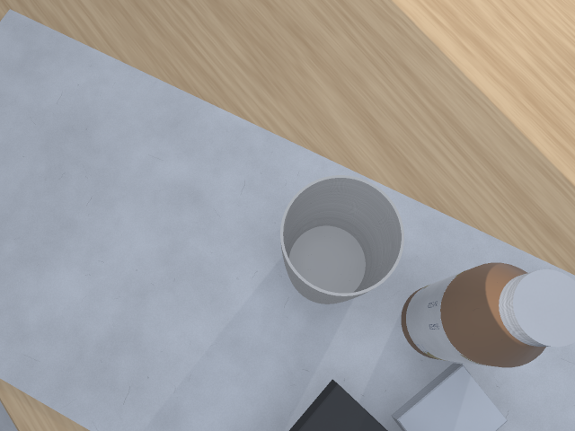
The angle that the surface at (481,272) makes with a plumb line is 22 degrees.
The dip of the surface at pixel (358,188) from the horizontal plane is 89 degrees.
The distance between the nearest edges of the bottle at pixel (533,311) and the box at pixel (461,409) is 4 millimetres.
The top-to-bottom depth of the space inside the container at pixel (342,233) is 96 millimetres.
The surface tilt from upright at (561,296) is 90 degrees.
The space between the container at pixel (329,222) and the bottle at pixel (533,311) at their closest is 29 millimetres.
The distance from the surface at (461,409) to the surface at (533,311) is 139 millimetres.
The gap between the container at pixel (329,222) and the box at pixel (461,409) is 75 millimetres.
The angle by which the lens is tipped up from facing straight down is 15 degrees.
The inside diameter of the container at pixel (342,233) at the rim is 60 millimetres.
